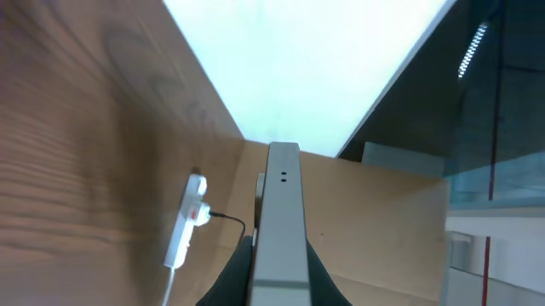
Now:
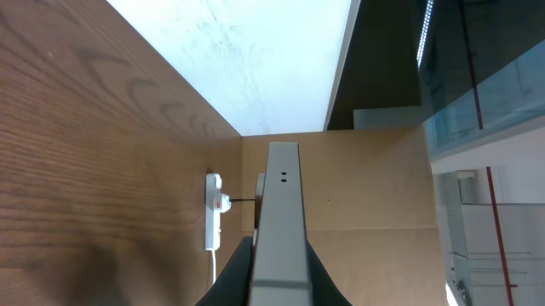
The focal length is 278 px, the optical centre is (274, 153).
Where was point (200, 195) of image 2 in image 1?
[175, 197]
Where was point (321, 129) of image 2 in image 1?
[334, 155]
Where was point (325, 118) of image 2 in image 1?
[344, 144]
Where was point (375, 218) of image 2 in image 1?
[370, 271]
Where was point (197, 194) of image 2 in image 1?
[171, 196]
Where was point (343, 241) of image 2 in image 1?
hidden
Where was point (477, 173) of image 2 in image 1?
[474, 240]
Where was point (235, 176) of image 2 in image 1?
[224, 185]
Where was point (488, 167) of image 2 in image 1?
[488, 237]
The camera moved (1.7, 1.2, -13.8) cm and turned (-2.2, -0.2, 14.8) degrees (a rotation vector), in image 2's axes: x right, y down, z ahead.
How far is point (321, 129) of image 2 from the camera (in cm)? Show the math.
Match in image 1: (334, 155)
Lens distortion: small
With the camera's turn undone = (334, 155) rotated by (2.2, 0.2, -14.8) degrees = (332, 129)
Parallax in x = 332 - 321 = 11 px
Pixels from centre = 332 - 274 = 58 px
Depth = (focal length * move right - pixels from centre * move ahead) / parallax = (278 * 1.7 - 58 * (-13.8)) / 11 = (472.6 - (-800.4)) / 11 = 1273 / 11 = 115.7 cm
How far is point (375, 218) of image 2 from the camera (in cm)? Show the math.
Match in image 1: (370, 271)
Lens distortion: small
With the camera's turn undone = (370, 271) rotated by (2.2, 0.2, -14.8) degrees = (395, 231)
Parallax in x = 395 - 375 = 20 px
Pixels from centre = 395 - 274 = 121 px
Depth = (focal length * move right - pixels from centre * move ahead) / parallax = (278 * 1.7 - 121 * (-13.8)) / 20 = (472.6 - (-1669.8)) / 20 = 2142.4 / 20 = 107.1 cm
